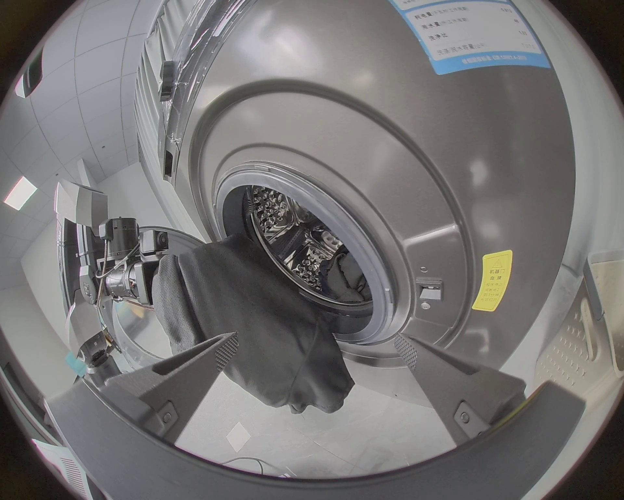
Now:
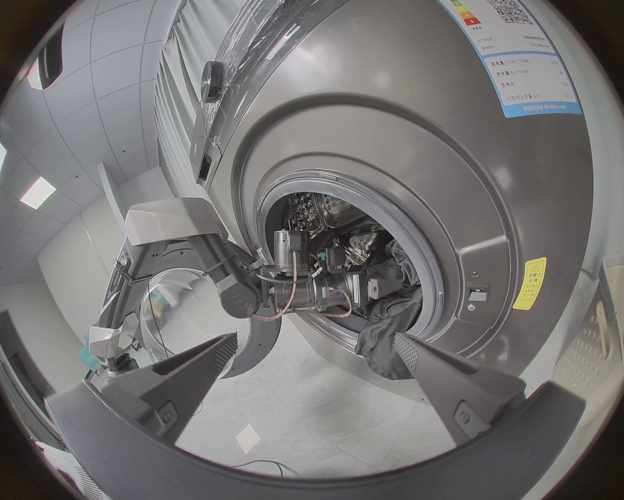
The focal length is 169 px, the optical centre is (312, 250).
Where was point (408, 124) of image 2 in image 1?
[329, 103]
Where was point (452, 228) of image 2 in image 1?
[391, 216]
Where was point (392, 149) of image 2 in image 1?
[318, 133]
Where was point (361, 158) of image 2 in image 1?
[291, 145]
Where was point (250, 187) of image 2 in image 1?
[206, 182]
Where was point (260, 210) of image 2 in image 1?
[215, 205]
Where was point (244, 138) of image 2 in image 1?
[195, 133]
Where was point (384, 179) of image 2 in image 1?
[315, 166]
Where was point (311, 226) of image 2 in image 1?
[282, 221]
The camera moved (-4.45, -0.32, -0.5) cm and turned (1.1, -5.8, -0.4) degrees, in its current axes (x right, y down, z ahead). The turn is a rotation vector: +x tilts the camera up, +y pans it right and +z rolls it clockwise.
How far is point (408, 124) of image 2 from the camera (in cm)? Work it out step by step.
Match in image 1: (329, 103)
Lens distortion: too large to triangulate
Depth by eye ~ 8.7 cm
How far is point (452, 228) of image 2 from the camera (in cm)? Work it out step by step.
Match in image 1: (391, 216)
Lens distortion: too large to triangulate
Depth by eye ~ 11.0 cm
